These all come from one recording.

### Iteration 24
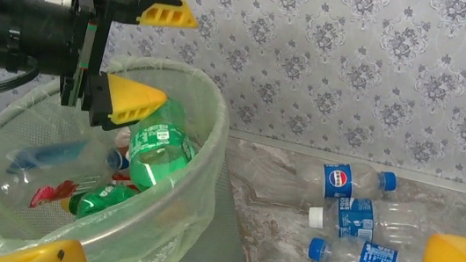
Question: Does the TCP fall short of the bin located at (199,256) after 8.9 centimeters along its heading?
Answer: yes


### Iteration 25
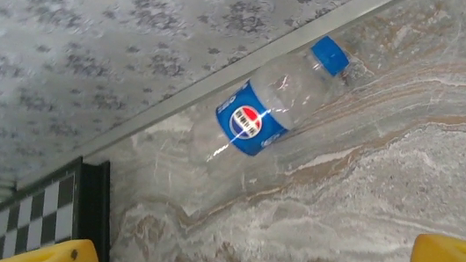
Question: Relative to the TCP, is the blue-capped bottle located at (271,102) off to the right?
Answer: yes


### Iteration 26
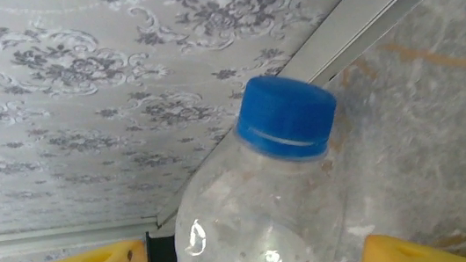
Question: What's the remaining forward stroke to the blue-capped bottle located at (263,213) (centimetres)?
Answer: approximately 1.3 centimeters

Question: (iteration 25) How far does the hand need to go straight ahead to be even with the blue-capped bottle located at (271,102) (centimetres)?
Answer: approximately 18.2 centimeters

